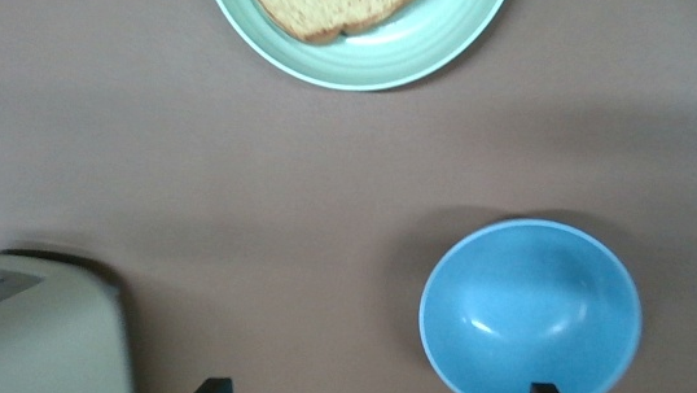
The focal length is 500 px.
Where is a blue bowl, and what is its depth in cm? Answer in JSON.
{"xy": [529, 304], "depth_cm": 35.7}
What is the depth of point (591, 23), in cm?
31.6
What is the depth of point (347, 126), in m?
0.349
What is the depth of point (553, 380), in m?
0.345
